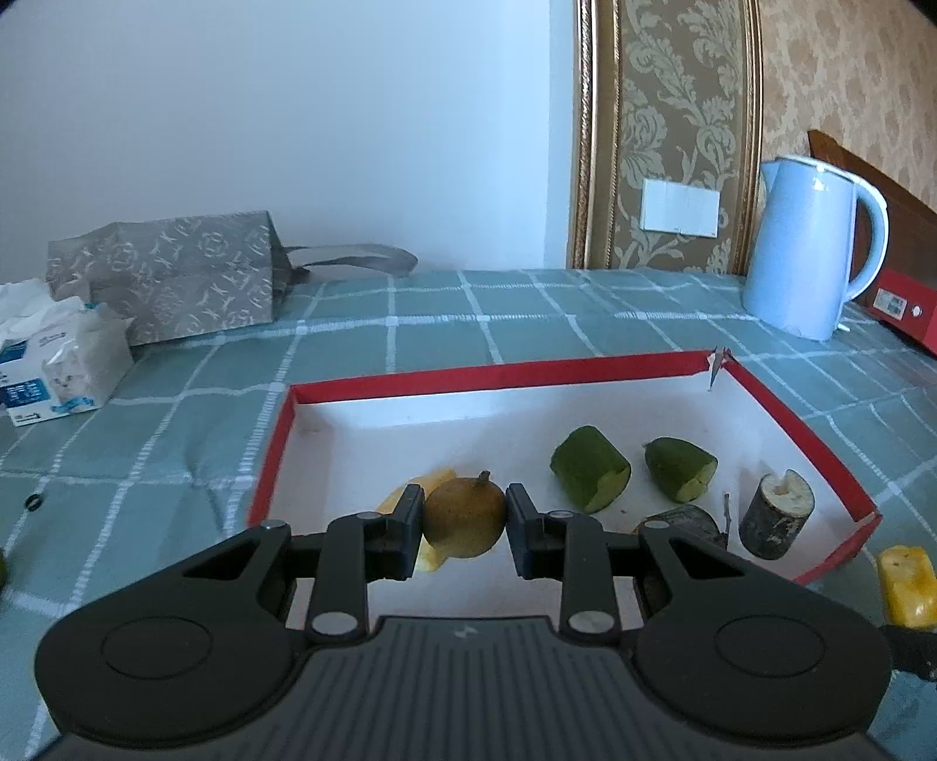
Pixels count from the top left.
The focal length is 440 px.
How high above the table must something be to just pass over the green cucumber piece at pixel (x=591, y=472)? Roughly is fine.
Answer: 0.03 m.
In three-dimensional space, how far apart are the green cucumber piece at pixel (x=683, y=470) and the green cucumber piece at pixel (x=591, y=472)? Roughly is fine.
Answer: 0.05 m.
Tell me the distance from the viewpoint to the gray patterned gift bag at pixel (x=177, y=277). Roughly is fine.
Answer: 0.37 m.
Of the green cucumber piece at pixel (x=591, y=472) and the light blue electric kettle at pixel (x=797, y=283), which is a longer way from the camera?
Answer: The light blue electric kettle.
